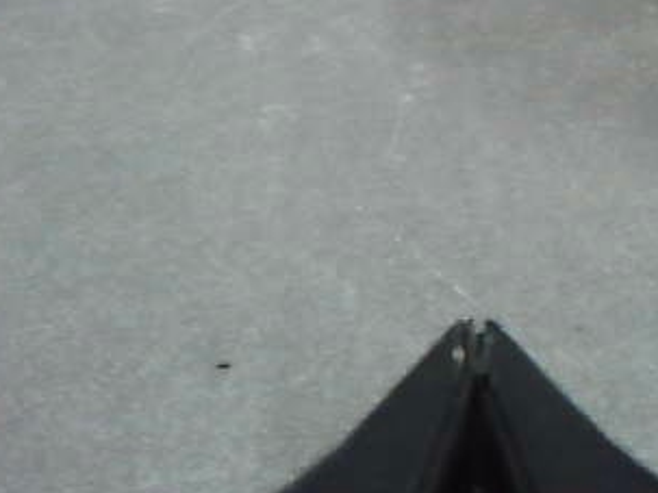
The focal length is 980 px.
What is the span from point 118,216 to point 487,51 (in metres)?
0.17

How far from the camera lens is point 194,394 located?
283 millimetres

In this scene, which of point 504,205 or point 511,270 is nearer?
point 511,270

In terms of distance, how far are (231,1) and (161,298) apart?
20.4 centimetres

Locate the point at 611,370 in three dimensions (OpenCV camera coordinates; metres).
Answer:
(0.077, 0.034, 0.268)

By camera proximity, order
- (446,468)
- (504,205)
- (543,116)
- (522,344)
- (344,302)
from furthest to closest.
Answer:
(543,116), (504,205), (344,302), (522,344), (446,468)

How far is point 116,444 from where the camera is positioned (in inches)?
10.77

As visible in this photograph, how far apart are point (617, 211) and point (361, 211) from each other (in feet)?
0.28

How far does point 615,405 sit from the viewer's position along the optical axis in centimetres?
25.9

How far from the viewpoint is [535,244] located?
311 millimetres

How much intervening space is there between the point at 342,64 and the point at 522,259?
0.14 m

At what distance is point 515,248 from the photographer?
311 millimetres

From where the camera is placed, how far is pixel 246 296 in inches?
12.20

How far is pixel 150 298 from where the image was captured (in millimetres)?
314

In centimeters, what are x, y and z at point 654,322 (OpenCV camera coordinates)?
(9.4, 2.3, 27.9)

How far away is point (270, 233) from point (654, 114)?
15.1cm

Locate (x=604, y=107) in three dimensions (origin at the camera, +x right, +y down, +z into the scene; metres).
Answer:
(0.105, -0.053, 0.367)

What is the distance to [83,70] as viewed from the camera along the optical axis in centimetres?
42.9

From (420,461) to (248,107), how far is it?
31.3 cm

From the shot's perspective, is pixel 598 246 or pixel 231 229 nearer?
pixel 598 246

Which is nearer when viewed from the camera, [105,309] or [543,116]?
[105,309]

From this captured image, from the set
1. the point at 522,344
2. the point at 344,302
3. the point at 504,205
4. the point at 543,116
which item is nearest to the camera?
the point at 522,344

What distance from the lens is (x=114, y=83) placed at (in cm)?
41.8
